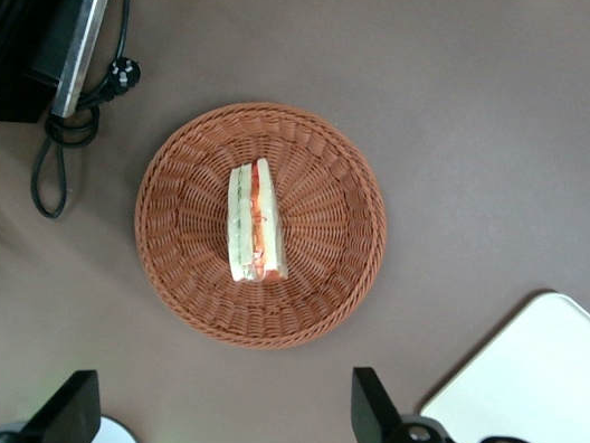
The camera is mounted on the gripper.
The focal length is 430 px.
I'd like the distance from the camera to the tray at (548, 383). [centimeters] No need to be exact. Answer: Around 58 cm.
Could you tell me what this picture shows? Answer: Seen from above, a wrapped sandwich sits in a round woven basket on a grey surface, with a black cable and plug at the upper left, a white flat object at the lower right and dark gripper fingers along the bottom edge.
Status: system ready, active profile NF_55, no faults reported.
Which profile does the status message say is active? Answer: The active profile is NF_55.
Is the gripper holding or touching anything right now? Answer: No, nothing
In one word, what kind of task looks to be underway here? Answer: Pick-and-place
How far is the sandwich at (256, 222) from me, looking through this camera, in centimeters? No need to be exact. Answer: Around 46 cm.
